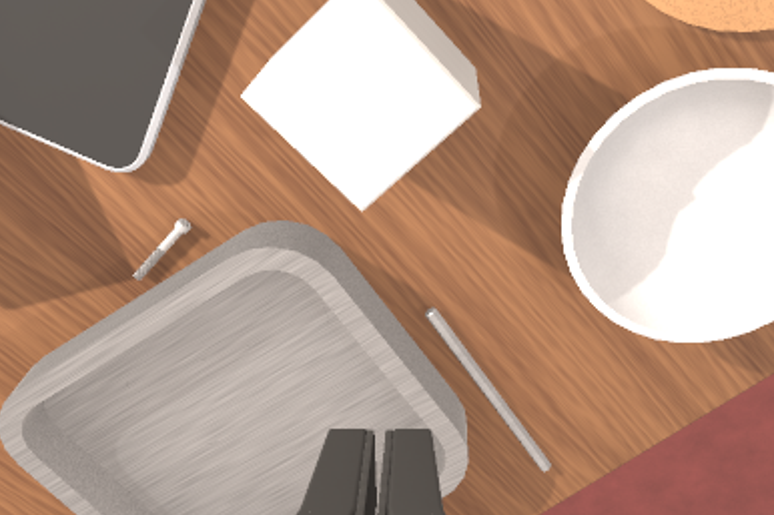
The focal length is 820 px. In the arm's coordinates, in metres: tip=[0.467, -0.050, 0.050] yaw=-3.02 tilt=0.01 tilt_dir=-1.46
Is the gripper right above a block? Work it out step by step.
Block: at (365, 87)
Spot straight below the gripper: (409, 185)
Offset right in the image ≈ -0.009 m
Offset up in the image ≈ 0.042 m
Image right, in the arm's axes = (cos(yaw), sin(yaw)) = (cos(-3.02), sin(-3.02)) = (-0.993, -0.121)
Image up, in the arm's axes = (-sin(yaw), cos(yaw)) = (0.121, -0.993)
Move = offset right * image right + offset up * image up = -0.009 * (-0.993, -0.121) + 0.042 * (0.121, -0.993) = (0.014, -0.041) m
New position = tip + move = (0.467, -0.050) + (0.014, -0.041) = (0.481, -0.091) m
Distance to move = sqrt(0.014^2 + (-0.041)^2) = 0.043 m
Lined up (within 0.02 m)? 0.043 >= 0.02, so no
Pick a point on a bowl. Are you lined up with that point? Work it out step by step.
Bowl: at (710, 205)
Spot straight below the gripper: (409, 185)
Offset right in the image ≈ 0.096 m
Offset up in the image ≈ -0.004 m
Image right, in the arm's axes = (cos(yaw), sin(yaw)) = (cos(-3.02), sin(-3.02)) = (-0.993, -0.121)
Image up, in the arm's axes = (-sin(yaw), cos(yaw)) = (0.121, -0.993)
Move = offset right * image right + offset up * image up = 0.096 * (-0.993, -0.121) + (-0.004) * (0.121, -0.993) = (-0.096, -0.008) m
New position = tip + move = (0.467, -0.050) + (-0.096, -0.008) = (0.371, -0.058) m
Distance to move = sqrt((-0.096)^2 + (-0.008)^2) = 0.096 m
Lined up (within 0.02 m)? 0.096 >= 0.02, so no
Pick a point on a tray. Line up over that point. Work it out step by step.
Tray: at (225, 405)
Spot straight below the gripper: (409, 185)
Offset right in the image ≈ -0.067 m
Offset up in the image ≈ -0.084 m
Image right, in the arm's axes = (cos(yaw), sin(yaw)) = (cos(-3.02), sin(-3.02)) = (-0.993, -0.121)
Image up, in the arm's axes = (-sin(yaw), cos(yaw)) = (0.121, -0.993)
Move = offset right * image right + offset up * image up = -0.067 * (-0.993, -0.121) + (-0.084) * (0.121, -0.993) = (0.056, 0.092) m
New position = tip + move = (0.467, -0.050) + (0.056, 0.092) = (0.523, 0.042) m
Distance to move = sqrt(0.056^2 + 0.092^2) = 0.108 m
Lined up to begin with (within 0.02 m)? 0.108 >= 0.02, so no
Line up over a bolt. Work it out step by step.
Bolt: at (163, 247)
Spot straight below the gripper: (409, 185)
Offset right in the image ≈ -0.079 m
Offset up in the image ≈ -0.021 m
Image right, in the arm's axes = (cos(yaw), sin(yaw)) = (cos(-3.02), sin(-3.02)) = (-0.993, -0.121)
Image up, in the arm's axes = (-sin(yaw), cos(yaw)) = (0.121, -0.993)
Move = offset right * image right + offset up * image up = -0.079 * (-0.993, -0.121) + (-0.021) * (0.121, -0.993) = (0.076, 0.030) m
New position = tip + move = (0.467, -0.050) + (0.076, 0.030) = (0.543, -0.020) m
Distance to move = sqrt(0.076^2 + 0.030^2) = 0.082 m
Lined up to begin with (within 0.02 m)? 0.082 >= 0.02, so no
